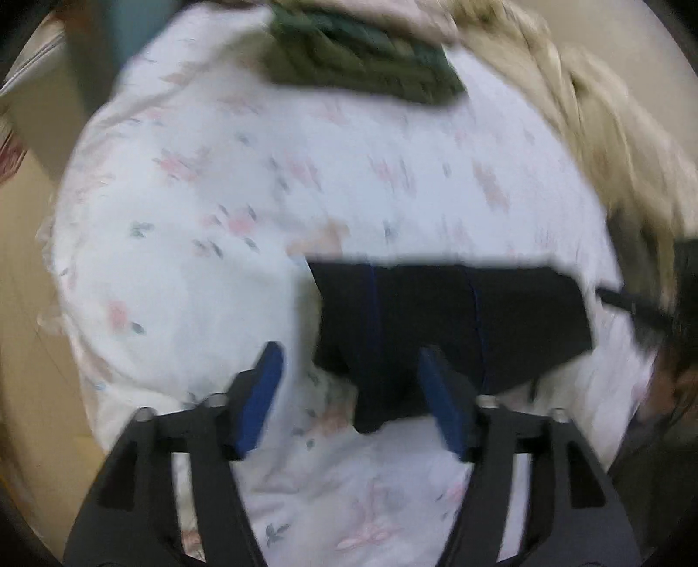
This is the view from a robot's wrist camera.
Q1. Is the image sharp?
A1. No, it's rather blurry

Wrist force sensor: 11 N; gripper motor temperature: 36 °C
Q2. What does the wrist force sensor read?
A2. 11 N

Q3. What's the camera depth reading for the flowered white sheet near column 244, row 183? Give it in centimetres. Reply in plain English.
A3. Close to 18.1 centimetres.

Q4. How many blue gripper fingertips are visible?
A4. There are two blue fingertips.

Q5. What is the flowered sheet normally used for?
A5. Covering a bed

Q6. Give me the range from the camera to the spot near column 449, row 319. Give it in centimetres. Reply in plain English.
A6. It's 16.5 centimetres away.

